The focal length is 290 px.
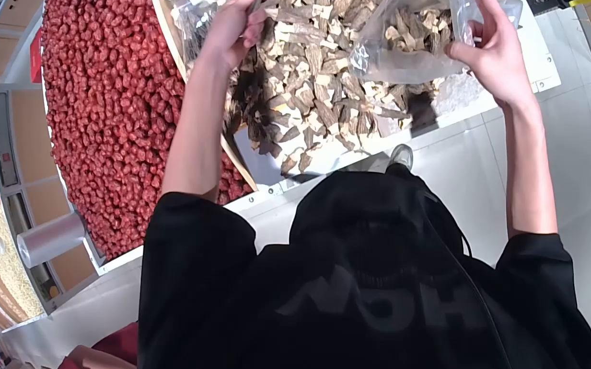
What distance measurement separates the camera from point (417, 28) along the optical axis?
1.282ft

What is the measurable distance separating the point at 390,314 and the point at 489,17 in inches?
12.00

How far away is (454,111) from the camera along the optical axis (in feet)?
1.683

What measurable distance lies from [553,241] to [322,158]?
17.02 inches

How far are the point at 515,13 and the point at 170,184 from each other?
58.2cm

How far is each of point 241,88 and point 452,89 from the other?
1.348 ft

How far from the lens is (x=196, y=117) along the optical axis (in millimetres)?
347

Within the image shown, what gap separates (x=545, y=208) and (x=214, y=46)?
447 mm

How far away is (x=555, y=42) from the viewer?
1.037m

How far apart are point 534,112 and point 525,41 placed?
432 mm

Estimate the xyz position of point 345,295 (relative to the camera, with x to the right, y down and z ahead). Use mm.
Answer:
(41, 97, 239)

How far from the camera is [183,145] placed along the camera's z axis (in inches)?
13.75

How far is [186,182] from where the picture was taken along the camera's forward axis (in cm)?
35.7

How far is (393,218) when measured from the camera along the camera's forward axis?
0.437 m

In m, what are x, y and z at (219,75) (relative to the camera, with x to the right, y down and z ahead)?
(-0.102, -0.138, 0.350)

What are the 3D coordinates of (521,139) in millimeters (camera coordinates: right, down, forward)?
(232, -50, 236)

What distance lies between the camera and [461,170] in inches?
53.95

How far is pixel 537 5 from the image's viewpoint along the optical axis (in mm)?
711
